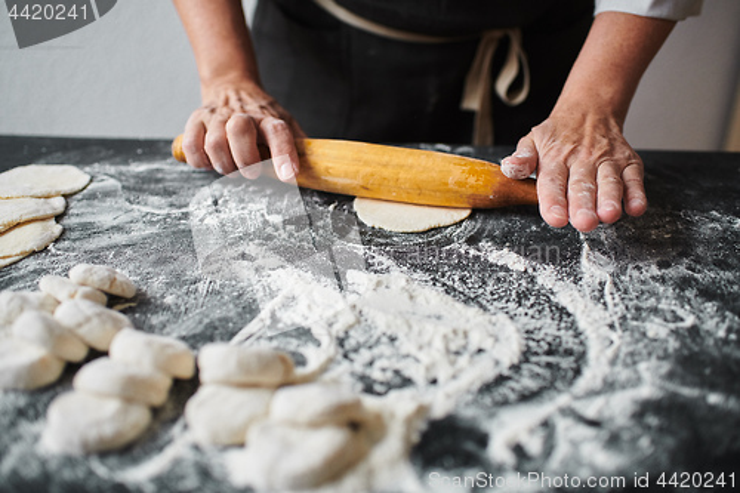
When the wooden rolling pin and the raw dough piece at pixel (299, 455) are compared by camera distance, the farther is the wooden rolling pin.
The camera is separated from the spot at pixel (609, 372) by forty-two centimetres.
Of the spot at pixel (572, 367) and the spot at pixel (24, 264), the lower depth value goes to the spot at pixel (572, 367).
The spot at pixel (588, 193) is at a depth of fifty-four centimetres.
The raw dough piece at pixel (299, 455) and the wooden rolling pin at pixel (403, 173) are thirty-one centimetres apart.
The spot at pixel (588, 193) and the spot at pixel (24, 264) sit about forty-seven centimetres from each other.
